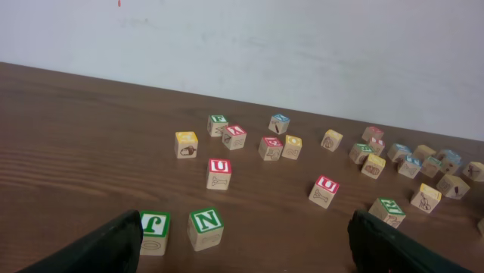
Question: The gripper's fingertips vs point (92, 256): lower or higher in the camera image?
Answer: In the camera image, the gripper's fingertips appear higher than point (92, 256).

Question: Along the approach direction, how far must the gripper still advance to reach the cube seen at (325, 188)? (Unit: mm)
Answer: That'd be 209 mm.

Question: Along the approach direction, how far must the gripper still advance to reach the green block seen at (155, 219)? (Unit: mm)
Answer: That'd be 114 mm.

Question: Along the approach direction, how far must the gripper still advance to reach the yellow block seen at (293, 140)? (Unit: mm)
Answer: That'd be 326 mm.

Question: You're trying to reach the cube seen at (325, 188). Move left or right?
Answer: From what I can see, right.

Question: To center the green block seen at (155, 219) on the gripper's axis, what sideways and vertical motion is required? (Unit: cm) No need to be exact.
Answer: The sideways and vertical offset from the gripper's axis to the green block seen at (155, 219) is 9 cm to the left and 11 cm down.

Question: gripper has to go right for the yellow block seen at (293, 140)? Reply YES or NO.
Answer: YES

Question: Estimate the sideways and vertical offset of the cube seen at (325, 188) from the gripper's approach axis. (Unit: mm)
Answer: In the end effector's frame, pointing the fingers straight at the cube seen at (325, 188) calls for a shift of 116 mm to the right and 145 mm down.

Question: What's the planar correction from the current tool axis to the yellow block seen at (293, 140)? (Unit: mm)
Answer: Move the gripper 89 mm to the right and 129 mm down.

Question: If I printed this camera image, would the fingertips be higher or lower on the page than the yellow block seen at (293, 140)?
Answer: In the camera image, the fingertips appear lower than the yellow block seen at (293, 140).

